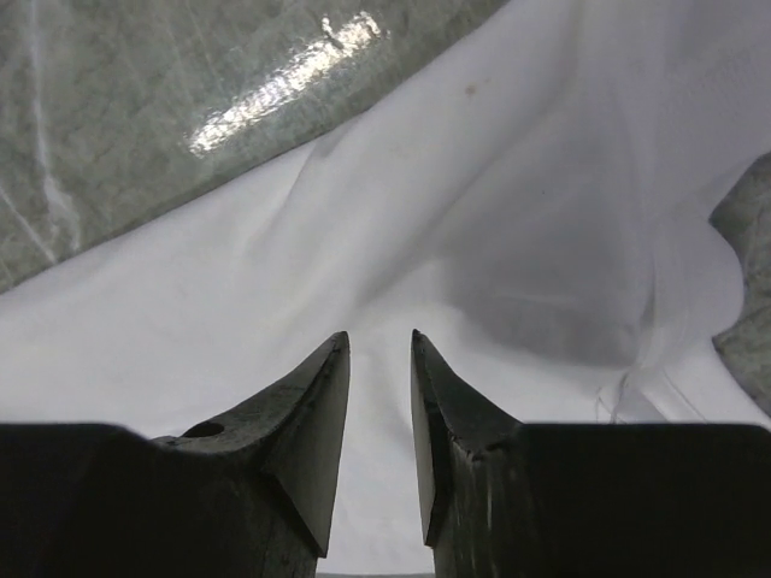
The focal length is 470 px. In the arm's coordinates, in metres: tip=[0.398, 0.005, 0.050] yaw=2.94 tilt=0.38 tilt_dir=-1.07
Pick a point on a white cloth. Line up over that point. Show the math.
White cloth: at (512, 210)
Spot straight below the gripper: (403, 290)
Gap right in the picture ≈ 0.034 m
Gap up in the picture ≈ 0.037 m
Picture right, in the arm's axes = (cos(yaw), sin(yaw)) = (cos(2.94), sin(2.94)) = (-0.980, 0.200)
Picture up, in the arm's axes = (-sin(yaw), cos(yaw)) = (-0.200, -0.980)
Move = gap right * picture right + gap up * picture up = 0.034 * (-0.980, 0.200) + 0.037 * (-0.200, -0.980) = (-0.041, -0.029) m
New position = tip + move = (0.398, 0.005) + (-0.041, -0.029) = (0.357, -0.024) m
Length of the move = sqrt((-0.041)^2 + (-0.029)^2) = 0.050 m
Lined up already (within 0.02 m)? 0.050 >= 0.02, so no
